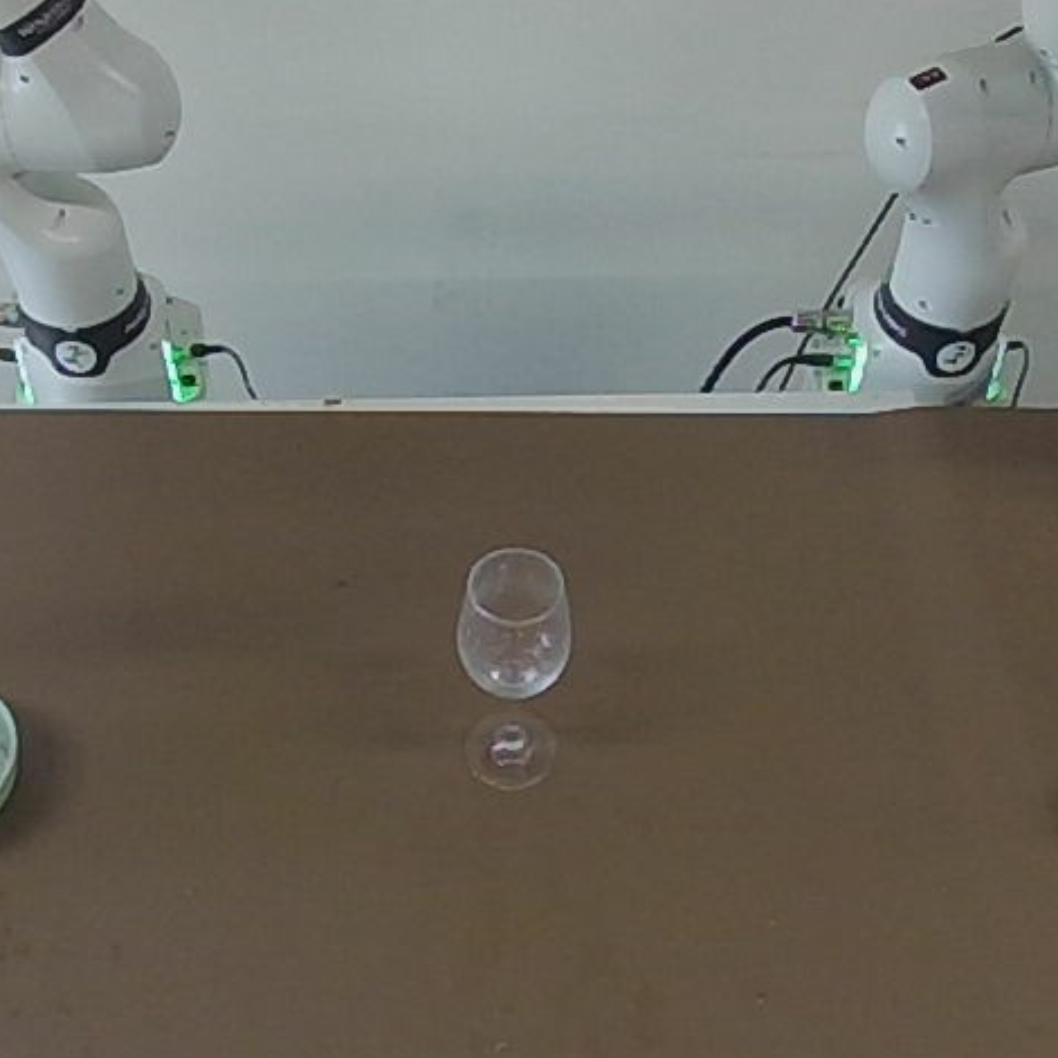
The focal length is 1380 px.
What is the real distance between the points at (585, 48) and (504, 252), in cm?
30.3
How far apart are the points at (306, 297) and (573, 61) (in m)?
0.495
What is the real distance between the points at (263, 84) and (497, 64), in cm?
28.0
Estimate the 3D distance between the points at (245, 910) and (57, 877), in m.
0.138
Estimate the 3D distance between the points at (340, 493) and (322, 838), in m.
0.337
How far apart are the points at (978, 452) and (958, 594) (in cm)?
16.3
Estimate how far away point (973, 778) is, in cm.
103.0
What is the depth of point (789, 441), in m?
1.240
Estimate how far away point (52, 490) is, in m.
1.182
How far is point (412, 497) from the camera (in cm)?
118.6
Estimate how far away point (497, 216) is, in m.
1.812
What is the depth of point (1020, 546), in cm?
115.9
